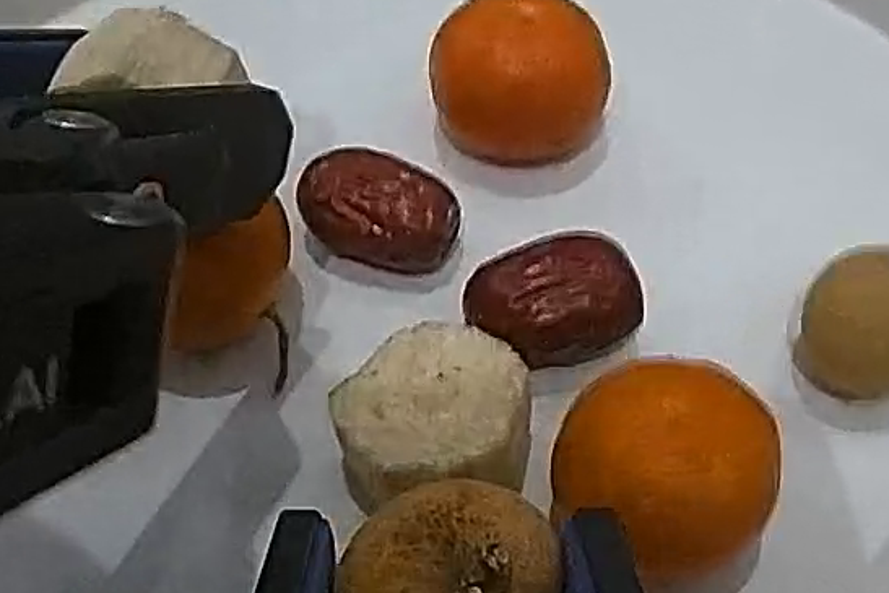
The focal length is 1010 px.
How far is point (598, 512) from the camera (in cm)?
11.8
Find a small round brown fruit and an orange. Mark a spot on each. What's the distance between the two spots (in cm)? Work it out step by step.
Small round brown fruit: pixel (451, 577), depth ~ 10.9 cm
Orange: pixel (522, 57), depth ~ 17.4 cm
Offset across the image ~ 7.5 cm
Depth offset = 17.4 - 10.9 = 6.5 cm
Distance = sqrt(offset across the image**2 + depth offset**2) = sqrt(7.5**2 + 6.5**2) = 9.9 cm
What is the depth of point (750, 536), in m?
0.13
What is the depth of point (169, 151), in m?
0.11
